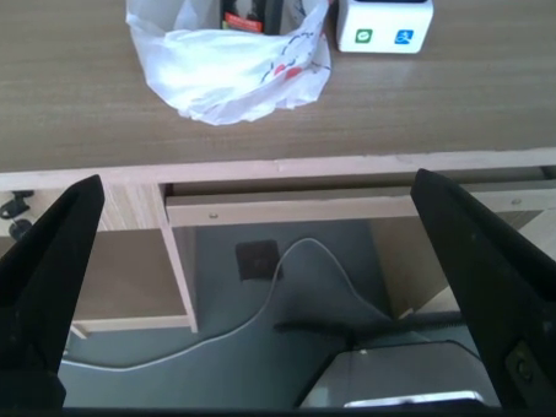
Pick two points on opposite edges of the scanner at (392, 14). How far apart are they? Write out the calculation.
Actual span ~ 9.9 cm
Edges: (338, 14), (432, 14)
Span in the image = 432 - 338 = 94 px
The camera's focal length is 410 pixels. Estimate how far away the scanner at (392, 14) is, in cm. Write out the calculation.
Distance = focal length * actual span / span in the image = 410 * 9.9 / 94 = 43.2 cm
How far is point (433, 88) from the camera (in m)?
0.445
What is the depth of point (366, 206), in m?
0.506
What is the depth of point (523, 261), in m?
0.087
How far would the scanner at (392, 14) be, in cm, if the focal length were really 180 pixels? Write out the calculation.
Distance = focal length * actual span / span in the image = 180 * 9.9 / 94 = 19.0 cm
